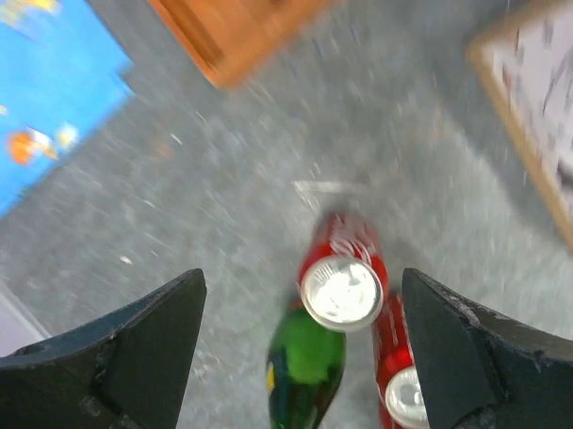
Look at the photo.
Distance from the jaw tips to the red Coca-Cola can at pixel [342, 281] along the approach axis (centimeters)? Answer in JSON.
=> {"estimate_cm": 4.8}
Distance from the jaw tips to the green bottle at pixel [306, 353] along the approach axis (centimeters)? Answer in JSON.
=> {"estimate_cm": 2.4}
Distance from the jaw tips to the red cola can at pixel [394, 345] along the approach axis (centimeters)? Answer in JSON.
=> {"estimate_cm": 2.7}
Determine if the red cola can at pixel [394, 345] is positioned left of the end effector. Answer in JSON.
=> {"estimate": false}
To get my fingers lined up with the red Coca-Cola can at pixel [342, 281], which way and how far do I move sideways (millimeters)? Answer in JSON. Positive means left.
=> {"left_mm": -26}
